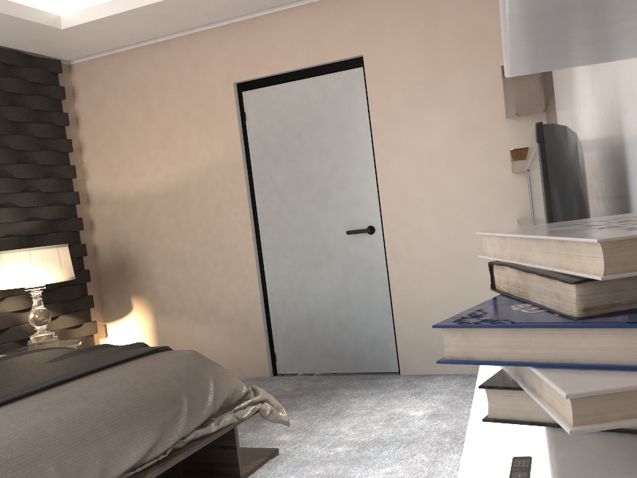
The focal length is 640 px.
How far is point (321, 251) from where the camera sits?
4.43 metres

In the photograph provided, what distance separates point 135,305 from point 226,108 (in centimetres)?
171

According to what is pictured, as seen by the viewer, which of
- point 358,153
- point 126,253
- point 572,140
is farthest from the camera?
point 126,253

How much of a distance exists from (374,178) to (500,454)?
2.68 metres

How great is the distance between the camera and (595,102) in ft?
4.27

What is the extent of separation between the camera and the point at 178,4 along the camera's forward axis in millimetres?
4094

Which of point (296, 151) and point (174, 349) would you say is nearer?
point (296, 151)

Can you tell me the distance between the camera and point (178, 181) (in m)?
4.86

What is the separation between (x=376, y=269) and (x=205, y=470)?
1.82 metres

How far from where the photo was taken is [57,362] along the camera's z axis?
270cm

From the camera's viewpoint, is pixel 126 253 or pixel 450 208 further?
pixel 126 253

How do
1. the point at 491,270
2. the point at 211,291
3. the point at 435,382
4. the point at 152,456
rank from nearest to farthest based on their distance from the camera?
the point at 491,270 < the point at 152,456 < the point at 435,382 < the point at 211,291

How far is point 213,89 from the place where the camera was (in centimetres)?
465

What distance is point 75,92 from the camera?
17.2ft

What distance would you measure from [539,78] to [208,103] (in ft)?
9.04

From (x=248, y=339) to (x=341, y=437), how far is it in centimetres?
168

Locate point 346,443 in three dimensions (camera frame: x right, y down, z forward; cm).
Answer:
(13, 98, 307)

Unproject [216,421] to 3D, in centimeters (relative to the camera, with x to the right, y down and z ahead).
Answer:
(-42, 76, 275)

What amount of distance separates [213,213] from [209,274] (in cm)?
45

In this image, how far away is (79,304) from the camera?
5.03 meters

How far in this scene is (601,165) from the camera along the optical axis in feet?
4.32

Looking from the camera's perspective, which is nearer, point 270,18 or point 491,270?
point 491,270

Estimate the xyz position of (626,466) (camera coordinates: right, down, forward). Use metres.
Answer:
(0.16, 0.12, 0.32)
